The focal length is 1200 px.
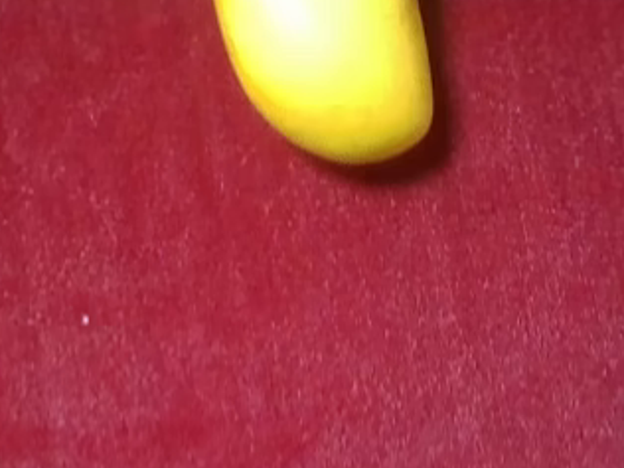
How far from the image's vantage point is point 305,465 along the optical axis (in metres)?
0.364

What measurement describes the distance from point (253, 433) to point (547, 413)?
3.53 inches

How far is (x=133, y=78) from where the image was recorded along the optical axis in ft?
1.321

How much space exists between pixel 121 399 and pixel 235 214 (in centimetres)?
7.0

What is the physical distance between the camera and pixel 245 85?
0.360m

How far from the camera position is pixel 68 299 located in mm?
382

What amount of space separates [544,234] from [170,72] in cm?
13.3

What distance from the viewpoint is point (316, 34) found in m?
0.340

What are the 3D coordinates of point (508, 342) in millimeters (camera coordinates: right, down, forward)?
(60, 34, 373)

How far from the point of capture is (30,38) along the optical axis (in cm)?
40.8

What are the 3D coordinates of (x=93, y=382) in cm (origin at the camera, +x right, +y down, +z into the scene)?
(-6.9, 4.7, 37.4)

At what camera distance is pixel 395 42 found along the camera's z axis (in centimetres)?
34.7

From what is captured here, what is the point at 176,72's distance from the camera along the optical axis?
40.2 cm

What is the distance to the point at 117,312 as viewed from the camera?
1.248 feet

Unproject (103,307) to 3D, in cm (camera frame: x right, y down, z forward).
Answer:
(-6.7, 2.3, 38.1)

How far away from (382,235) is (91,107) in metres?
0.106

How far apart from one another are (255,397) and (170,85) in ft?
0.356

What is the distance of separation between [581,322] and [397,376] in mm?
58
